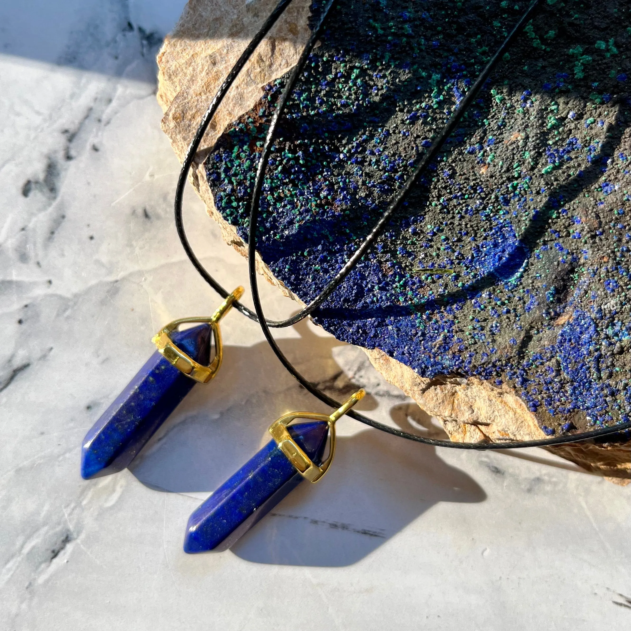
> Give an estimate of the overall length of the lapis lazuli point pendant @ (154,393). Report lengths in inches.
1.6 inches
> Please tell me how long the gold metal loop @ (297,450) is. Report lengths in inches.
0.6 inches
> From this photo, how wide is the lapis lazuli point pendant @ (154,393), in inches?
0.3 inches
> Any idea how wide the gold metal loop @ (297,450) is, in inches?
0.4 inches
